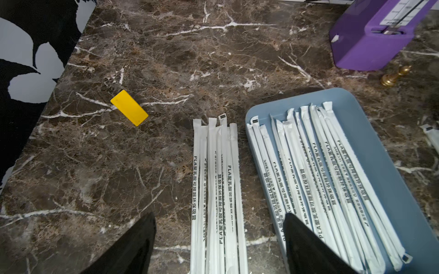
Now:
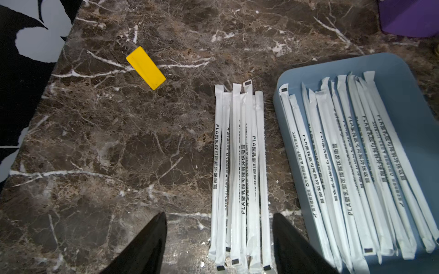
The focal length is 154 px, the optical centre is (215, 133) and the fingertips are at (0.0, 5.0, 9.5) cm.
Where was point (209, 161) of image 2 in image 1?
[188, 192]
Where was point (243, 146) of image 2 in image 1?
[220, 176]
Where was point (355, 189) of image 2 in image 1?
[323, 211]
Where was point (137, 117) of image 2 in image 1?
[121, 152]
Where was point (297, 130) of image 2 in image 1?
[268, 157]
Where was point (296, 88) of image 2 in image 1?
[266, 119]
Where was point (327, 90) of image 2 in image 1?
[292, 119]
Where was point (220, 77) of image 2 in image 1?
[197, 112]
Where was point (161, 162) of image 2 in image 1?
[142, 196]
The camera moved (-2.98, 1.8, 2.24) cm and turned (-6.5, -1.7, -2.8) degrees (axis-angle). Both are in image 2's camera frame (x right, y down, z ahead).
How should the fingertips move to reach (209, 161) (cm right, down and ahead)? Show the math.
Match in image 1: (188, 192)
Lens distortion: small
Without the rotation = (188, 192) rotated by (6.5, 1.7, 2.8) degrees = (191, 171)
Parallax in x = 191 - 209 = -18 px
Pixels from centre = 191 - 215 = -24 px
Depth = (focal length · move right - pixels from centre · move ahead) / parallax = (154 · (-2.98) - (-24) · 2.24) / (-18) = (-458.92 - (-53.76)) / (-18) = -405.16 / (-18) = 22.5 cm
Right of the camera = (x - centre x) · depth / focal length = (209 - 215) · 22.5 / 154 = -0.9 cm
Down from the camera = (y - centre y) · depth / focal length = (161 - 133) · 22.5 / 154 = 4.1 cm
From the fingertips = (right, down, depth) - fingertips = (-0.9, 4.1, 22.5) - (0.0, 5.0, 9.5) = (-0.9, -0.9, 13.0) cm
Would the fingertips close on that exact spot? no
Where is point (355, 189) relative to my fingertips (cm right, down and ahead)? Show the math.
Match in image 1: (323, 211)
Lens distortion: small
Without the rotation = (323, 211) rotated by (6.5, 1.7, 2.8) degrees = (321, 197)
Parallax in x = 321 - 355 = -34 px
Pixels from centre = 321 - 215 = 106 px
Depth = (focal length · move right - pixels from centre · move ahead) / parallax = (154 · (-2.98) - 106 · 2.24) / (-34) = (-458.92 - 237.44) / (-34) = -696.36 / (-34) = 20.5 cm
Right of the camera ≈ 18.7 cm
Down from the camera ≈ 7.0 cm
From the fingertips = (right, down, depth) - fingertips = (18.7, 7.0, 20.5) - (0.0, 5.0, 9.5) = (18.7, 2.0, 11.0) cm
Would the fingertips close on that exact spot? no
